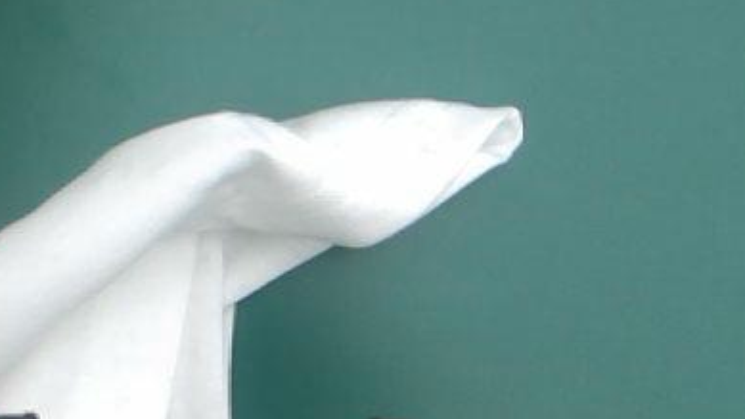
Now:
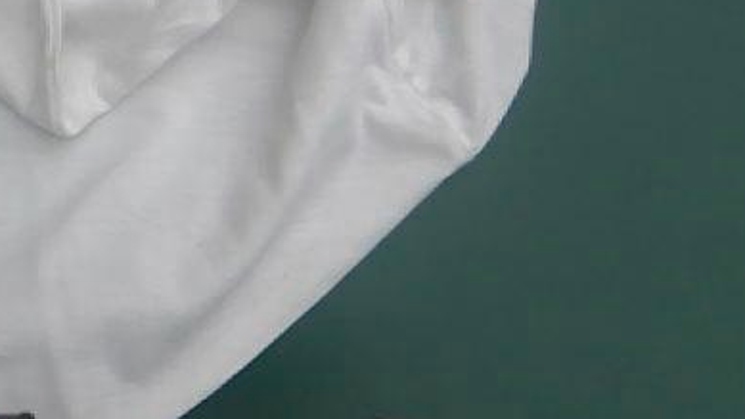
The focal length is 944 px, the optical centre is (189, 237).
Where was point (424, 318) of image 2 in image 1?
out of view
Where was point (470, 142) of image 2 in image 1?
out of view
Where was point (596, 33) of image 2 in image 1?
out of view
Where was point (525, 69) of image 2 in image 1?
out of view
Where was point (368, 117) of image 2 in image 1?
out of view
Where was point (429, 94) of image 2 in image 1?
out of view
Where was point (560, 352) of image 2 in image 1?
out of view
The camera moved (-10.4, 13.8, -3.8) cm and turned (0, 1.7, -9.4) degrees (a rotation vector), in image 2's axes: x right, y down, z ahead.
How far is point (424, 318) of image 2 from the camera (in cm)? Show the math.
In image 1: out of view, so can't triangulate
Depth ≈ 27.8 cm
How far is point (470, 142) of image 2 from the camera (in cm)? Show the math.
In image 1: out of view, so can't triangulate
Depth ≈ 27.8 cm
